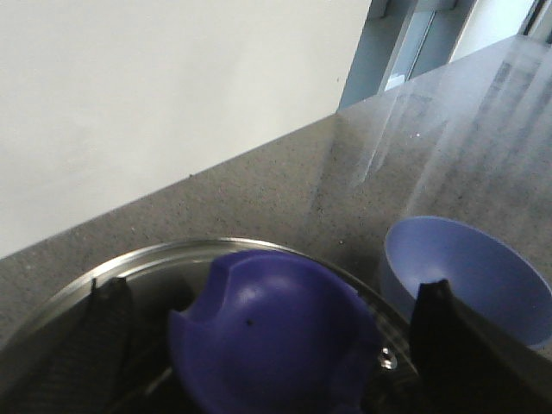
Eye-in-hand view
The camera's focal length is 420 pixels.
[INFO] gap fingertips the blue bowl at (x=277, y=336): 13 mm
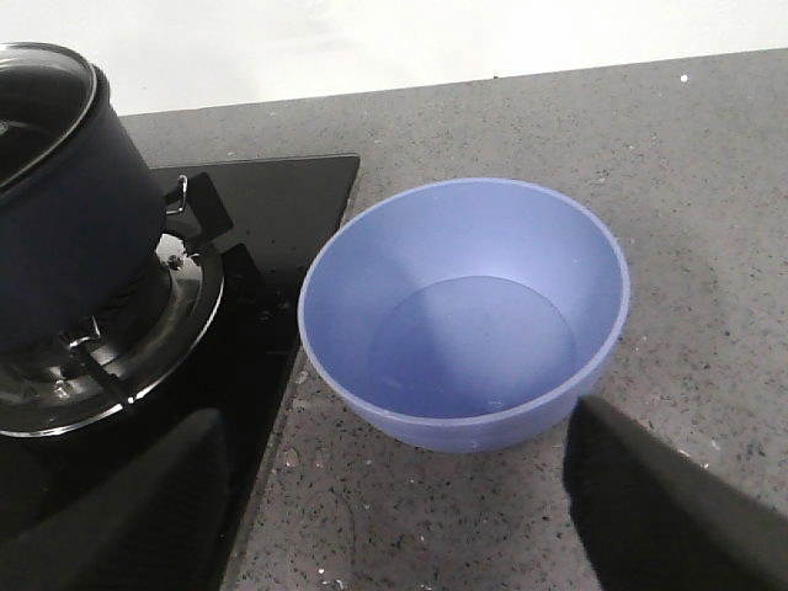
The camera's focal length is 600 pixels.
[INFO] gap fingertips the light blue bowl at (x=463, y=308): 221 mm
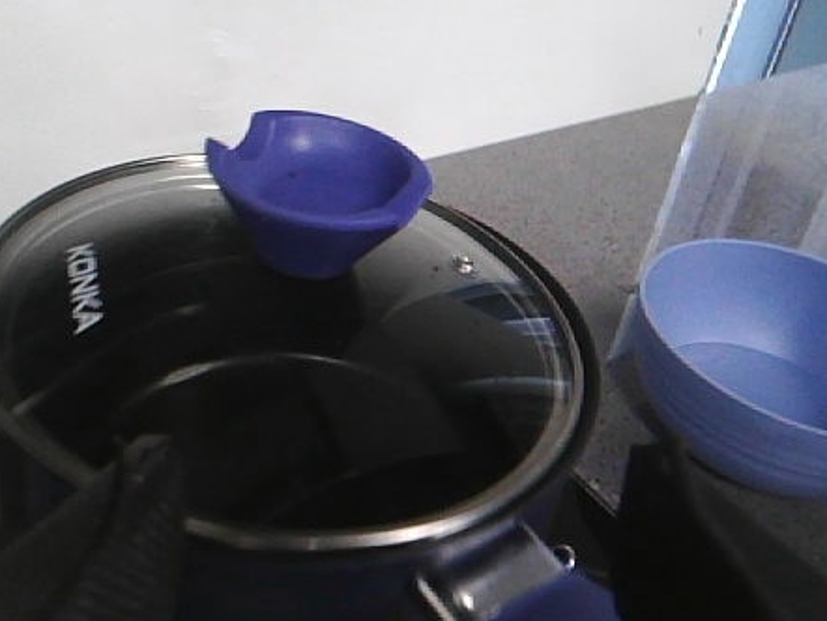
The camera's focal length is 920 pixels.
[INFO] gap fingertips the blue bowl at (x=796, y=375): 425 mm
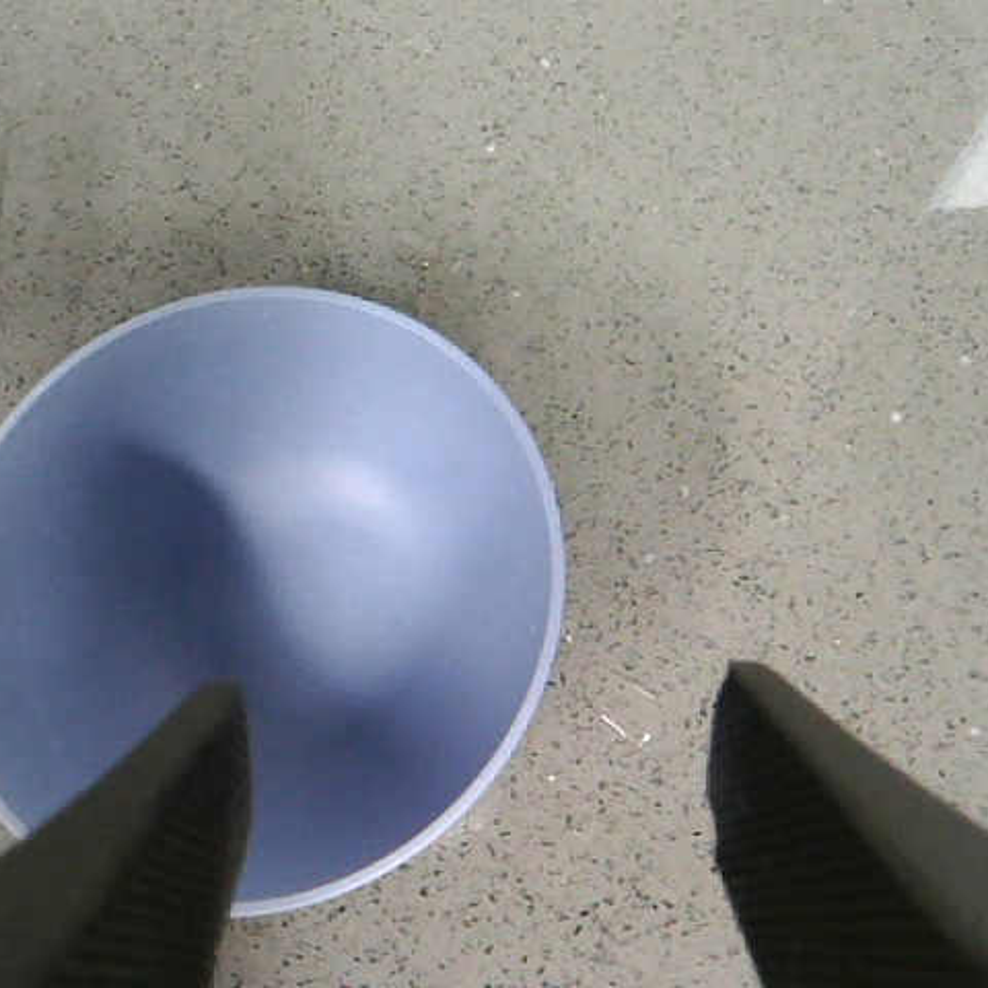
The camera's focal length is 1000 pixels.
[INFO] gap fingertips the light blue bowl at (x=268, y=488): 202 mm
